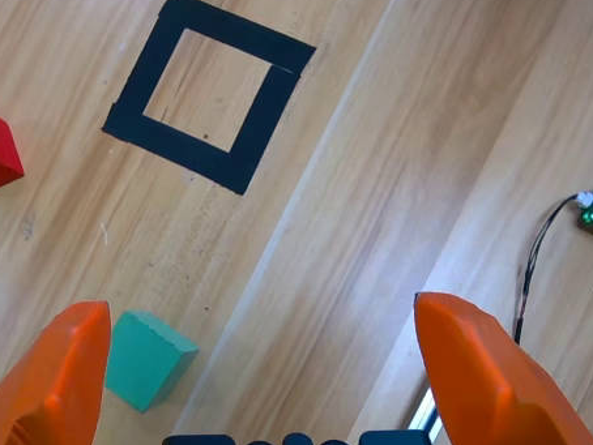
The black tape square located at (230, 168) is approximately 3.9 in in width.
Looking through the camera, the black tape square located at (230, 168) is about 12.4 in away.
